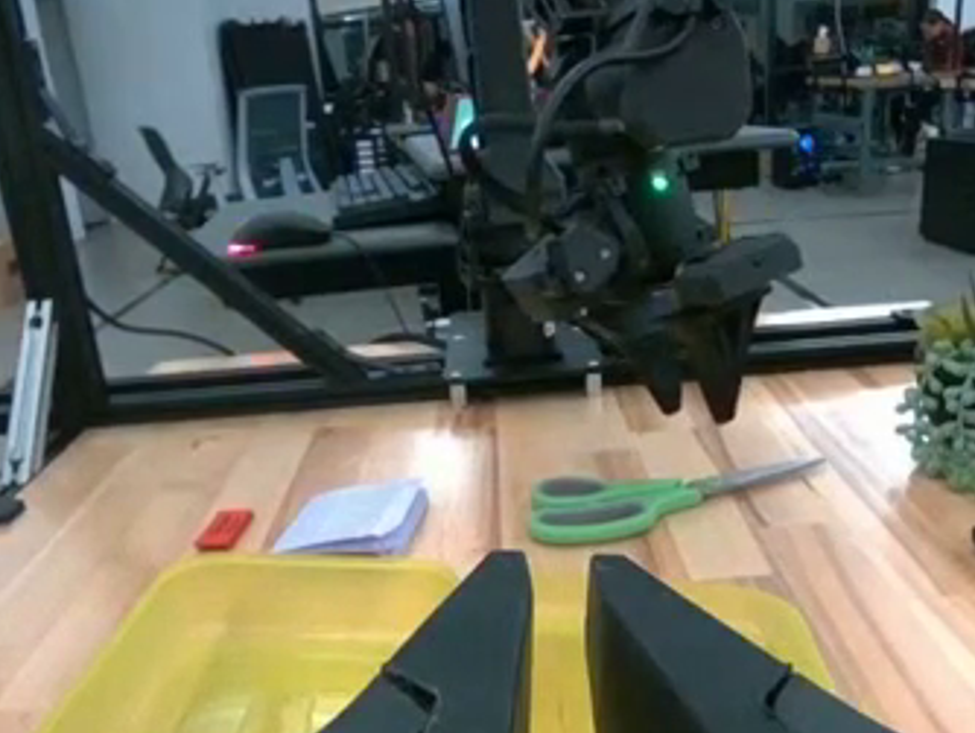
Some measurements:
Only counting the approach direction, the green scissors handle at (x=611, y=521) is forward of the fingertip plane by 40 cm.
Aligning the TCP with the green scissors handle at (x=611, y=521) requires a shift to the right.
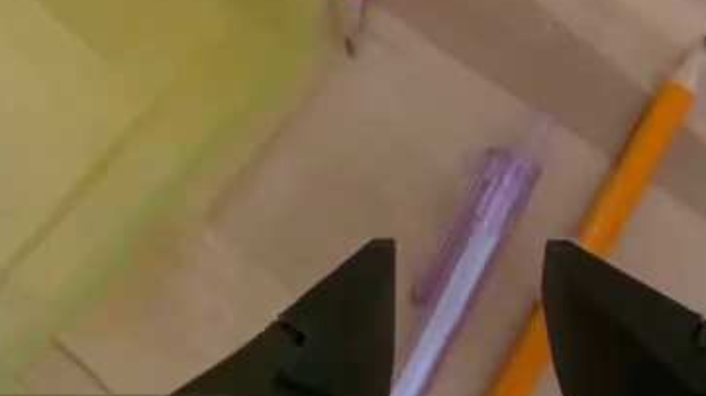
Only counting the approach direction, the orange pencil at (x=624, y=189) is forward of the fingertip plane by 6 cm.
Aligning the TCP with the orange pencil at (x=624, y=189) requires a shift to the right.
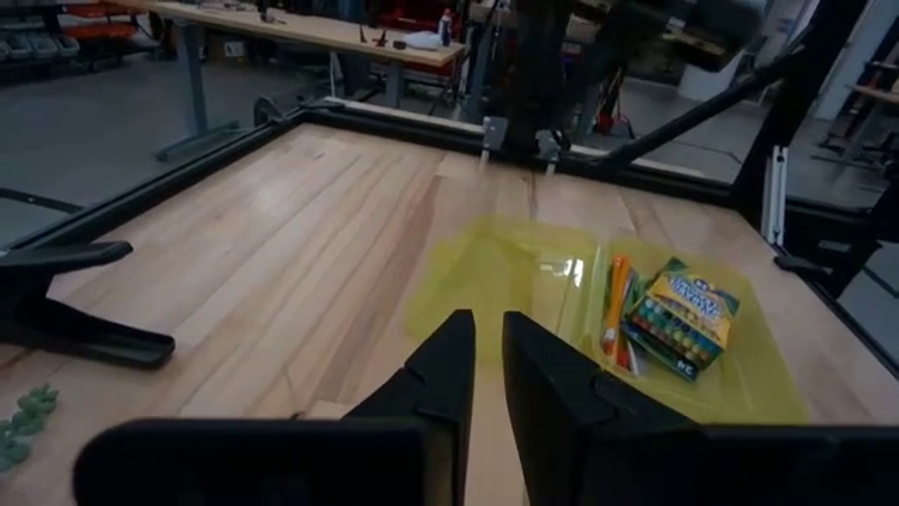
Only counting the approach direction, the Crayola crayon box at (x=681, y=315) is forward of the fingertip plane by 24 cm.
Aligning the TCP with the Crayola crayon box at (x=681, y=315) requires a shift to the right.
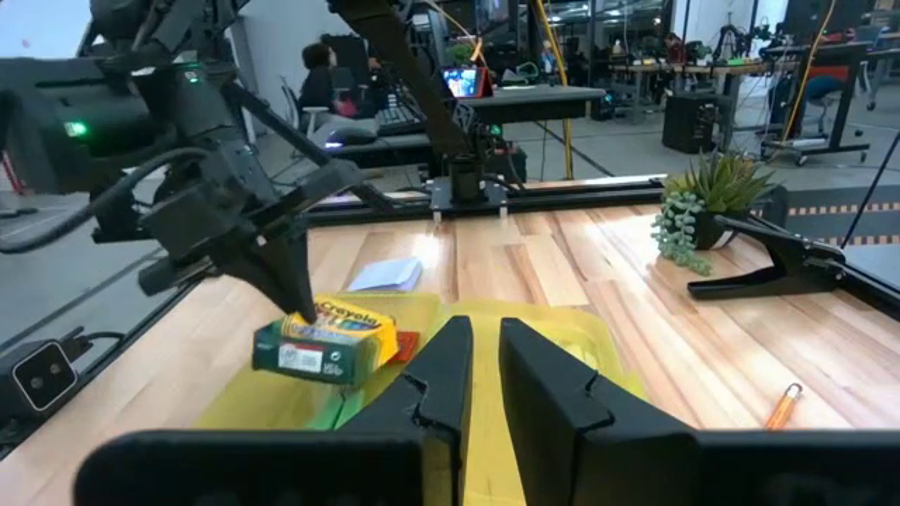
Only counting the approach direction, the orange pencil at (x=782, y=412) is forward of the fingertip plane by 18 cm.
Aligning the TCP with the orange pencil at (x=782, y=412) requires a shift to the right.
